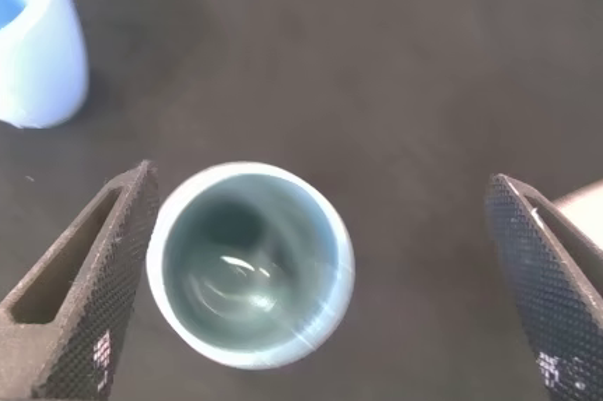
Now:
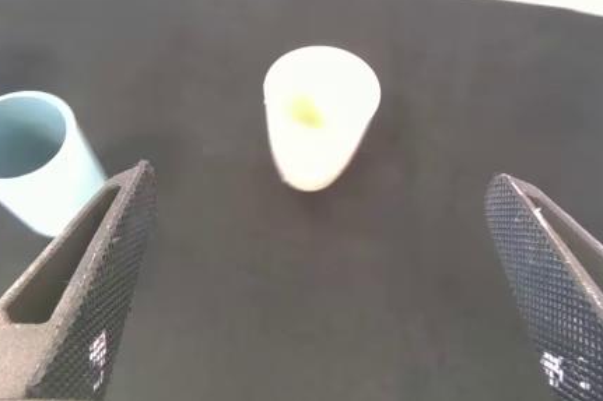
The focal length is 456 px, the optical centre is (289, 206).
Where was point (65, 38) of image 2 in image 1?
out of view
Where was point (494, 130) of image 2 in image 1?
out of view
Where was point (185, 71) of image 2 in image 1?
[397, 77]
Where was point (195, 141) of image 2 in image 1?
[406, 200]
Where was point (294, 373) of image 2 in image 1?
out of view
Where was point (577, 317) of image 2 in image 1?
on the gripper
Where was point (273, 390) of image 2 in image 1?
out of view
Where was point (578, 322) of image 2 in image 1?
on the gripper
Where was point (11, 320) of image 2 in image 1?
on the gripper
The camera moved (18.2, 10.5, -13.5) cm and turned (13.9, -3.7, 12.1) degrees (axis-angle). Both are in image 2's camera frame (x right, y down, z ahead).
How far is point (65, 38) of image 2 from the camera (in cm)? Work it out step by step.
Same point in image 1: out of view, so can't triangulate
Depth: about 46.0 cm
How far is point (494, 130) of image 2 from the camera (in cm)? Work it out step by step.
Same point in image 1: out of view, so can't triangulate
Depth: about 43.6 cm
